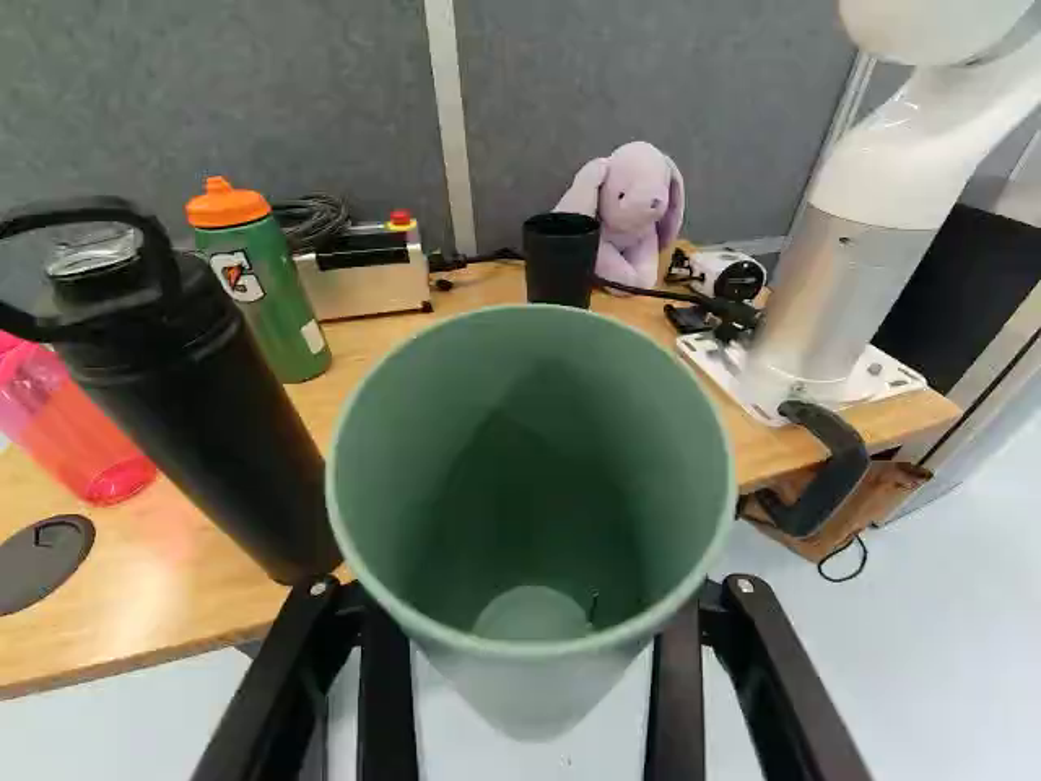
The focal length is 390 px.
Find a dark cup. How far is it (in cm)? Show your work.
Position in the image: (561, 239)
Opposite edges: (525, 254), (595, 262)
Span in the image = √((595 − 525)² + (262 − 254)²) = 70 px
Actual span ≈ 7.6 cm
Depth = focal length × actual span ÷ span in the image = 390 × 7.6 ÷ 70 = 42.3 cm
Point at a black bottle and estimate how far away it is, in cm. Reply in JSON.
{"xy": [142, 324], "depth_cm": 14.2}
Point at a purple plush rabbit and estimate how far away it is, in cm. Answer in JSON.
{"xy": [630, 187], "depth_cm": 55.8}
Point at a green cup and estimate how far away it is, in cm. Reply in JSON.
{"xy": [532, 492], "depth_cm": 16.1}
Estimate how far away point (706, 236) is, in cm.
93.4
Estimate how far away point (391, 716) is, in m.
0.086
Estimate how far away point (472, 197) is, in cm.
69.5
